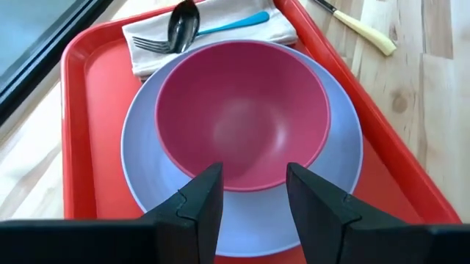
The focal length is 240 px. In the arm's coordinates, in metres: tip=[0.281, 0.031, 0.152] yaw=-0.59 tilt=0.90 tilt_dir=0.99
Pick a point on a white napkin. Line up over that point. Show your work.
White napkin: at (147, 54)
Going straight down, the gripper lands at: (250, 229)
Gap right in the picture ≈ -0.136 m
Gap up in the picture ≈ 0.227 m
Picture right, in the arm's axes = (cos(yaw), sin(yaw)) = (cos(-0.59), sin(-0.59)) = (0.831, -0.556)
Picture up, in the arm's axes = (-sin(yaw), cos(yaw)) = (0.556, 0.831)
Move = gap right × picture right + gap up × picture up = -0.136 × (0.831, -0.556) + 0.227 × (0.556, 0.831) = (0.013, 0.264) m
Target = tip + move = (0.281, 0.031) + (0.013, 0.264) = (0.294, 0.295) m
Distance to move = √(0.013² + 0.264²) = 0.264 m
Lined up already (within 0.02 m)? 0.264 ≥ 0.02, so no
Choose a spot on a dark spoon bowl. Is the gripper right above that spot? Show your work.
Dark spoon bowl: at (183, 26)
Going straight down, the gripper lands at: (250, 229)
Gap right in the picture ≈ -0.087 m
Gap up in the picture ≈ 0.268 m
Picture right, in the arm's axes = (cos(yaw), sin(yaw)) = (cos(-0.59), sin(-0.59)) = (0.831, -0.556)
Picture up, in the arm's axes = (-sin(yaw), cos(yaw)) = (0.556, 0.831)
Move = gap right × picture right + gap up × picture up = -0.087 × (0.831, -0.556) + 0.268 × (0.556, 0.831) = (0.077, 0.271) m
Target = tip + move = (0.281, 0.031) + (0.077, 0.271) = (0.358, 0.302) m
Distance to move = √(0.077² + 0.271²) = 0.282 m
Lined up (within 0.02 m)? 0.282 ≥ 0.02, so no
